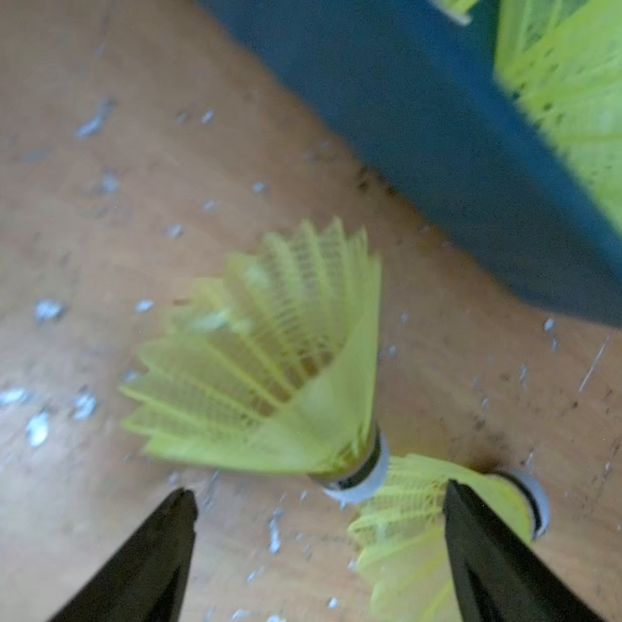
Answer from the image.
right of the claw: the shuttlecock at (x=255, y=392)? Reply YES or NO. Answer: NO
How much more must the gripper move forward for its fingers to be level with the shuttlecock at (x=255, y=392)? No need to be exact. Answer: 28 millimetres
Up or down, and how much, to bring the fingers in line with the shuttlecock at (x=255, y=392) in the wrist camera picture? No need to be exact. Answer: up 15 millimetres
